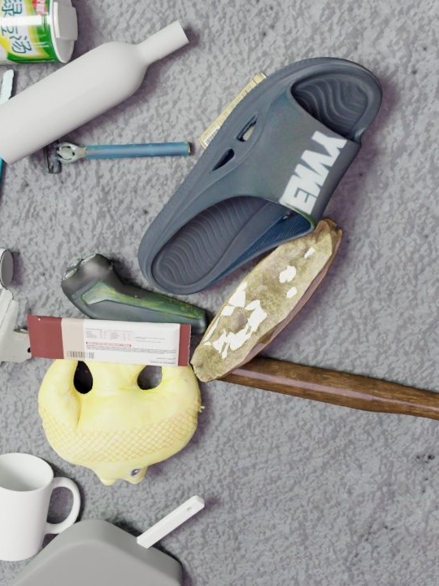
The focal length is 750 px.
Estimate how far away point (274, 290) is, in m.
0.678
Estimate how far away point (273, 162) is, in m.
0.604
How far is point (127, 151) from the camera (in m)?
0.695
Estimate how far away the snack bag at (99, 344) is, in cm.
72.8
